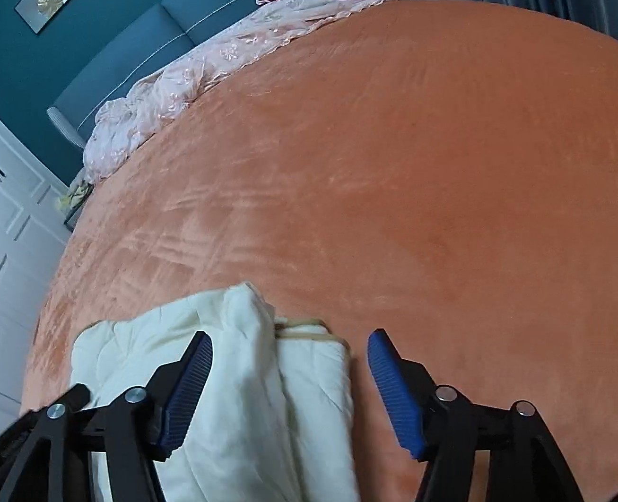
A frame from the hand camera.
[request] is the bedspread seen at (430, 181) further away than 37 centimetres from cam
[reply] no
[request] distance from camera to the spot at pixel (135, 71) (cm)?
[reply] 123.0
[request] what is distance of the spot at pixel (409, 319) to the camera
[cm]
[reply] 17.5
[request] Find the depth of the spot at pixel (296, 458). [cm]
[reply] 12.7
[request] depth of the spot at pixel (335, 199)
[cm]
[reply] 27.5
